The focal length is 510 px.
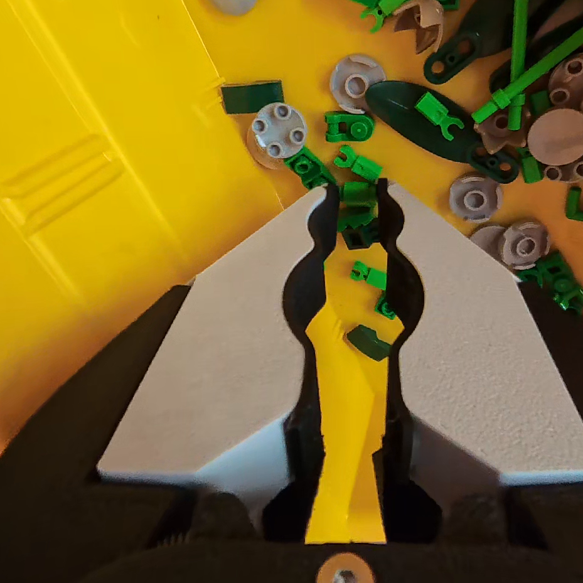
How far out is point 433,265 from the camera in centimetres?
9.7

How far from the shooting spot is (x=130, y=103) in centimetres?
11.9

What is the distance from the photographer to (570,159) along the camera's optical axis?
4.76 inches

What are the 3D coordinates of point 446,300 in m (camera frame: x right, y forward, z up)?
(0.029, 0.089, -0.001)

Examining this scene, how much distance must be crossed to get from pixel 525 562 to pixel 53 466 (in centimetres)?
5.8

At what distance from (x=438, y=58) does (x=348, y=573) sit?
0.114 m

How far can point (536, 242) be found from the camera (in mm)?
143

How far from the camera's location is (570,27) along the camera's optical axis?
10.6 cm

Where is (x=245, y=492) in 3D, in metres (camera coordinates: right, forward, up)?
(-0.005, 0.074, -0.027)

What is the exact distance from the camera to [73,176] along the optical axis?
106 mm

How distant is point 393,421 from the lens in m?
0.075

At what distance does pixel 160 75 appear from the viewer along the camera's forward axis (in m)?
0.127

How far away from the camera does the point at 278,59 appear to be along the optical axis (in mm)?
137

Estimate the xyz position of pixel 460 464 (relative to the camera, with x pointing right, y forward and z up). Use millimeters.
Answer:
(23, 67, -22)
